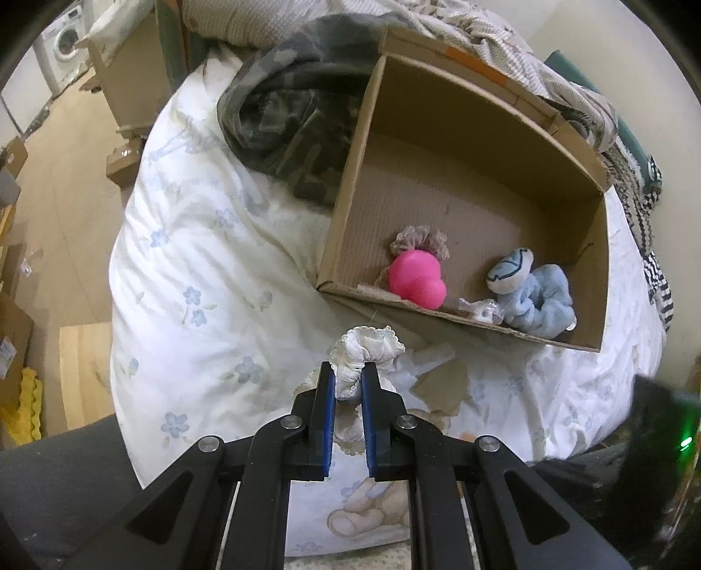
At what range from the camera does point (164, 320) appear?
178mm

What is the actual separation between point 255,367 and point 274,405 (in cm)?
3.3

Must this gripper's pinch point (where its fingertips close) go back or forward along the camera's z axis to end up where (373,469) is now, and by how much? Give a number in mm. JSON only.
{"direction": "back", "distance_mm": 66}

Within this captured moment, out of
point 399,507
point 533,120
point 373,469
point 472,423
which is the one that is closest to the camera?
point 373,469

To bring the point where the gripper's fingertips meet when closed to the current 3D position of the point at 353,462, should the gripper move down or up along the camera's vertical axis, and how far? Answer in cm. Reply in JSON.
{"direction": "down", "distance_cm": 9.5}

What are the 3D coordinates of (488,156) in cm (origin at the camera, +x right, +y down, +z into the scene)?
(14.7, -14.8, 22.6)

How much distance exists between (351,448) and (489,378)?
0.606 feet

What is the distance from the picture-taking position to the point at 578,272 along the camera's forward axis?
0.734 ft

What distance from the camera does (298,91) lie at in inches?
7.90

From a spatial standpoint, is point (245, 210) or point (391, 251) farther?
point (391, 251)

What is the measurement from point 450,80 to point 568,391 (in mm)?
383

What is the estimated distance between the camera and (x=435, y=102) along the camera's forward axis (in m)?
0.176

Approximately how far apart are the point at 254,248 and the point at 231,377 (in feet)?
0.341

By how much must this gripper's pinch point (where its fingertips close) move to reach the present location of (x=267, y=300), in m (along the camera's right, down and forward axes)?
(-0.062, -0.033, 0.074)

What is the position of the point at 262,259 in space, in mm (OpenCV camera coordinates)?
(-69, -31, 210)

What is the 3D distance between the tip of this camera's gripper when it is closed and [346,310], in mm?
90

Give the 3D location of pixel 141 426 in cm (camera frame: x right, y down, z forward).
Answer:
(-16.3, 10.1, 14.9)

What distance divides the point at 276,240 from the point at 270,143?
94 mm

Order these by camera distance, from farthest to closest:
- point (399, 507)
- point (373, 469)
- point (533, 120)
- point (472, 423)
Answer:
1. point (533, 120)
2. point (472, 423)
3. point (399, 507)
4. point (373, 469)

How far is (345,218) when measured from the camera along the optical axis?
13.2 centimetres

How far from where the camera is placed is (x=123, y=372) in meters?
0.157

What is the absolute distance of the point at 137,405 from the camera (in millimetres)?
153

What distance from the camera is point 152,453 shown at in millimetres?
145

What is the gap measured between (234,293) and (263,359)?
5.6cm

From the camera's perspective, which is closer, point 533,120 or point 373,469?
point 373,469

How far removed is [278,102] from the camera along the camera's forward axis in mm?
207

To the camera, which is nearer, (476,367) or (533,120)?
(476,367)
